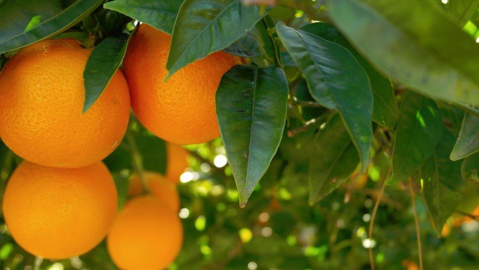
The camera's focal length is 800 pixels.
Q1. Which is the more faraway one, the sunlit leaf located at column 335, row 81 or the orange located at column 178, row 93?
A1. orange

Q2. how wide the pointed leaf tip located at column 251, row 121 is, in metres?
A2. 0.041

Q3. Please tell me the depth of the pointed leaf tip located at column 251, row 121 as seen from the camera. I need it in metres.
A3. 0.492

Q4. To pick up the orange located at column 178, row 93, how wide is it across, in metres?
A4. 0.074

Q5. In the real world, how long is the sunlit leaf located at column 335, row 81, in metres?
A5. 0.095

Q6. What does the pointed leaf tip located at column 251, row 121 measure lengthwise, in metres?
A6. 0.085

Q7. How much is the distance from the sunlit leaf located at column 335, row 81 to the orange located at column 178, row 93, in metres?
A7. 0.127

